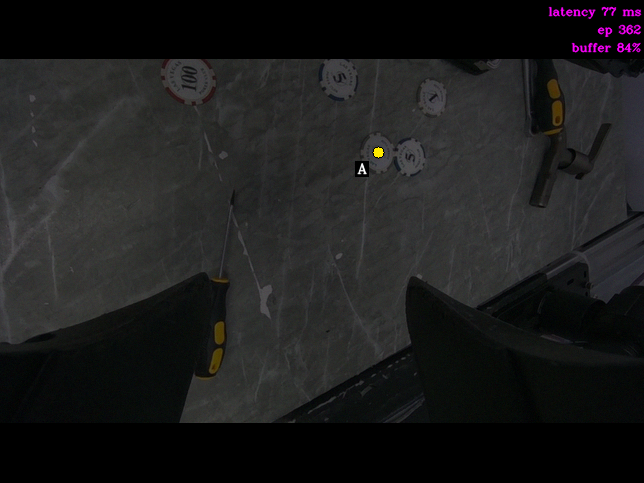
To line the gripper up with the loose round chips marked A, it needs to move 6.1 cm to the right.
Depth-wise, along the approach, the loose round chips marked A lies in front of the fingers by 19.7 cm.
